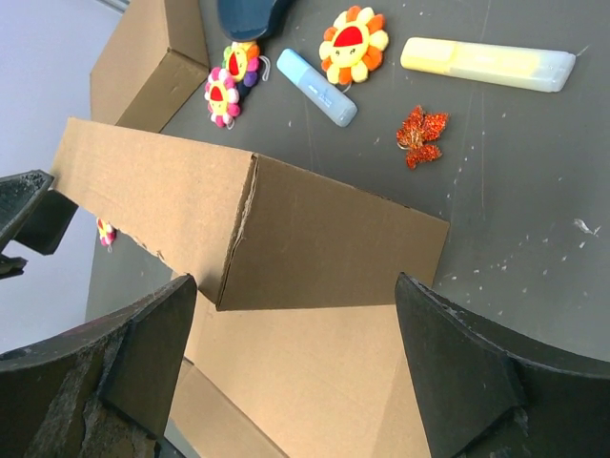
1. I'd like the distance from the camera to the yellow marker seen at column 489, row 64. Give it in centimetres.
24.6 cm
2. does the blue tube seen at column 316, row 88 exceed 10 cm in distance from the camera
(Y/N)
Y
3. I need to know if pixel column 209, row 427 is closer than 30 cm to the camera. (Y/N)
N
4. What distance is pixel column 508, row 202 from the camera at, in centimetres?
24.1 cm
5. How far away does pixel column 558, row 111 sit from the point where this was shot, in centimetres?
22.7 cm
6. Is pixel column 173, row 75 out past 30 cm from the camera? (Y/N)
Y
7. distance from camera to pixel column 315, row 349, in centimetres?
33.4 cm
